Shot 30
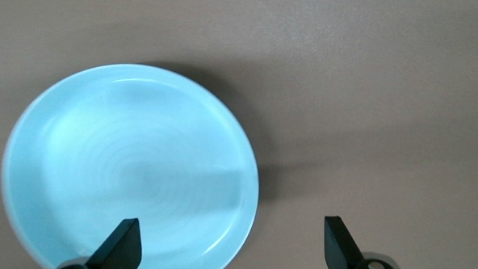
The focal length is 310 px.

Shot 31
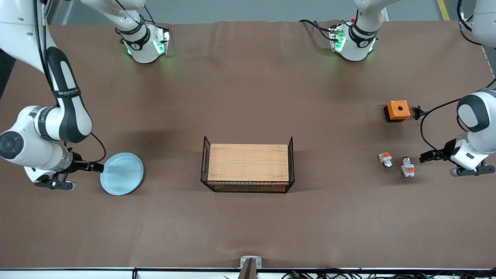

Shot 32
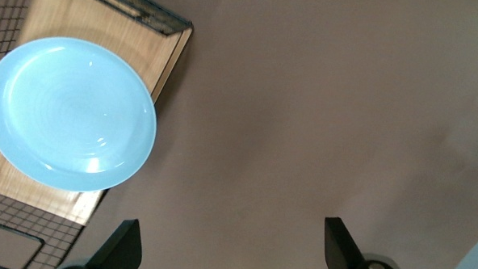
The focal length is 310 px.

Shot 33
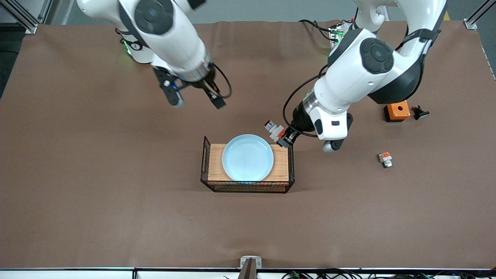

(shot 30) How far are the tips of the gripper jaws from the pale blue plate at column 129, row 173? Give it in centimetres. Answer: About 12.6 cm
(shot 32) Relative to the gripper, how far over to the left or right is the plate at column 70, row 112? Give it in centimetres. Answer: Left by 19.9 cm
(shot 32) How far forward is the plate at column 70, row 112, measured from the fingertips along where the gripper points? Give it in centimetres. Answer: About 20.3 cm
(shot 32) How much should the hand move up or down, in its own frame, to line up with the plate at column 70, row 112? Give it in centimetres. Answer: Up by 3.3 cm
